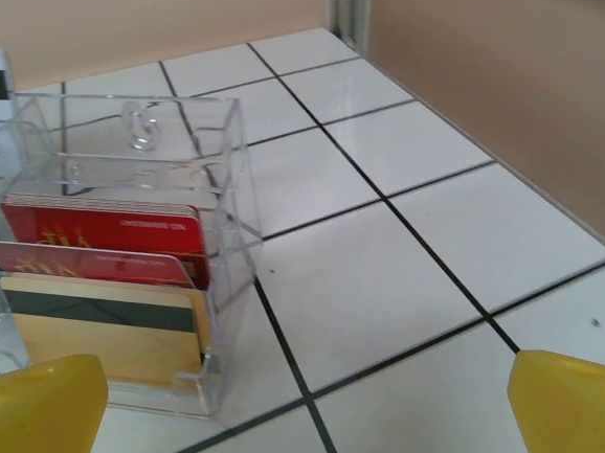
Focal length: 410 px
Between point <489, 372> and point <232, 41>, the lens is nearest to point <489, 372>.
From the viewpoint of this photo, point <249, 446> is 172 millimetres away.
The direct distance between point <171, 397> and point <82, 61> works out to 409 millimetres.
